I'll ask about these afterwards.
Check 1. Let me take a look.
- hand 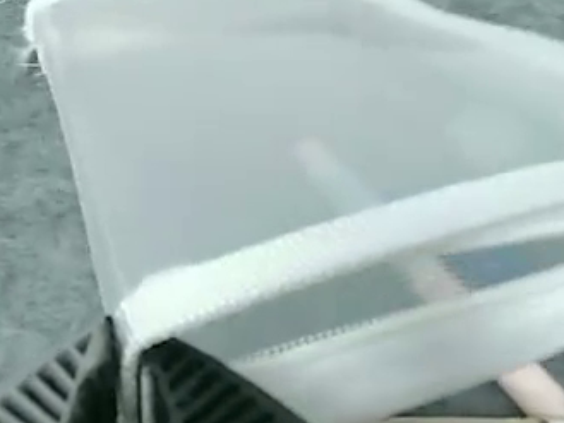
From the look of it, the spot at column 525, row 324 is 140 millimeters from the camera.
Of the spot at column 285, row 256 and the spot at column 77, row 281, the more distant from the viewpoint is the spot at column 77, row 281.
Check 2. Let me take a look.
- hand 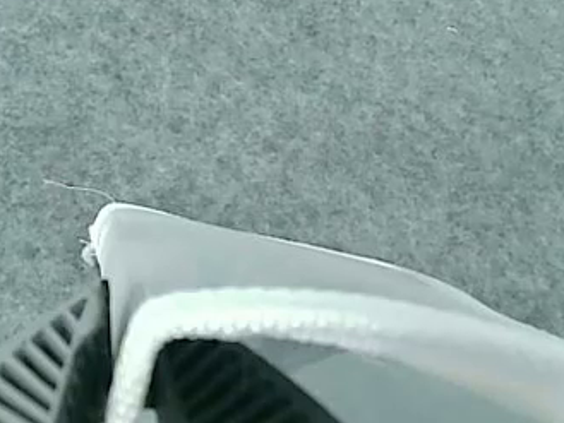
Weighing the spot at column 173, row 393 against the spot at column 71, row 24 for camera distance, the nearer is the spot at column 173, row 393.
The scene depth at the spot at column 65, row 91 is 304 millimeters.
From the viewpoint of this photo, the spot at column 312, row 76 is 333 millimeters away.
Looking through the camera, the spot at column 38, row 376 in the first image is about 104 millimeters away.
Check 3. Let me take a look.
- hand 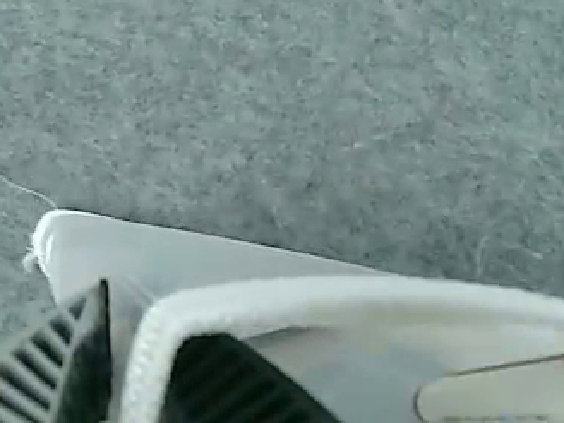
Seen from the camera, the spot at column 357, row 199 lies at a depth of 325 millimeters.
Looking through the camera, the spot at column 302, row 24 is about 356 millimeters away.
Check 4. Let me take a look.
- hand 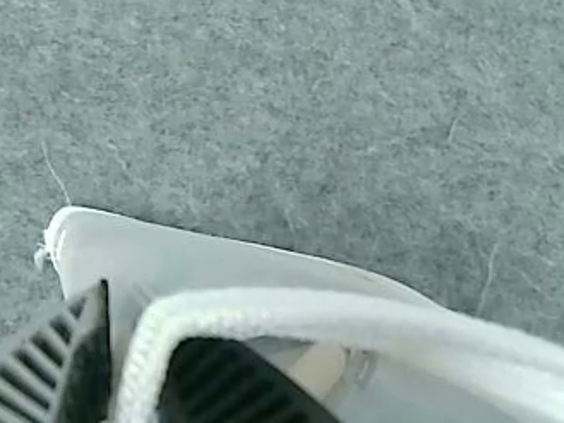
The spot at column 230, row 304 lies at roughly 116 millimeters from the camera.
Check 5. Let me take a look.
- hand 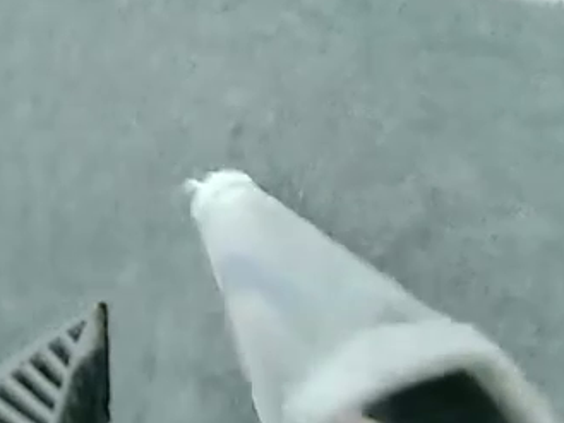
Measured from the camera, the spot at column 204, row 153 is 364 millimeters away.
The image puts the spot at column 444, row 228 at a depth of 355 millimeters.
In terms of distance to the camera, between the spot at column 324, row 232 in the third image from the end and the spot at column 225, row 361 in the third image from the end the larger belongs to the spot at column 324, row 232 in the third image from the end.
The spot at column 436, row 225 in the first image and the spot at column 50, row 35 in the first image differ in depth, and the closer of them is the spot at column 436, row 225 in the first image.
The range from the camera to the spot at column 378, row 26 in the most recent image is 411 millimeters.
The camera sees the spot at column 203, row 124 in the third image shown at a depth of 327 millimeters.
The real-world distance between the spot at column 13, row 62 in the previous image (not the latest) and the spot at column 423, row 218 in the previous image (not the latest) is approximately 184 millimeters.
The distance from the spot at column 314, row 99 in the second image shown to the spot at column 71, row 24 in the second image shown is 107 millimeters.
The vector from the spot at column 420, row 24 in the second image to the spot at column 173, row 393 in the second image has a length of 281 millimeters.
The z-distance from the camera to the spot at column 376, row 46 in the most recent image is 404 millimeters.
